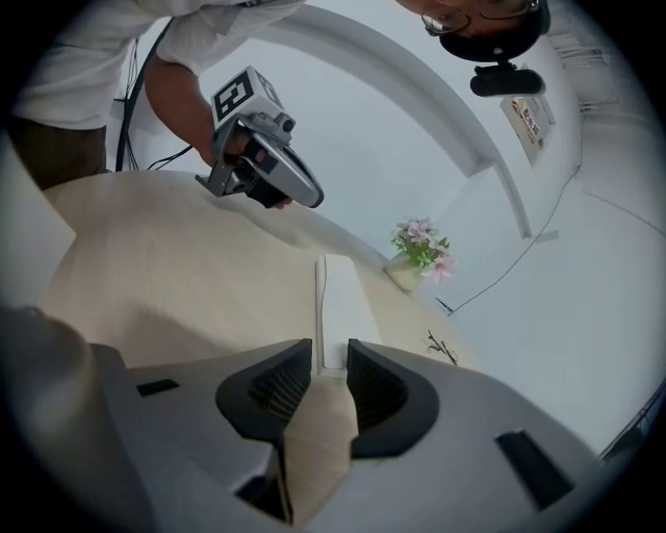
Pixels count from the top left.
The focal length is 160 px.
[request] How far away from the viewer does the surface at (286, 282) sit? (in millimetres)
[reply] 173 millimetres.
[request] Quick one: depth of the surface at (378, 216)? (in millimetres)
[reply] 700 millimetres.
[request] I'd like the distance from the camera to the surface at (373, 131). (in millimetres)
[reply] 513 millimetres.
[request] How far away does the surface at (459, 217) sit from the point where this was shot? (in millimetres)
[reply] 647 millimetres.
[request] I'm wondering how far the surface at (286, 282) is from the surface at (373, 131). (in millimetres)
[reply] 687 millimetres.
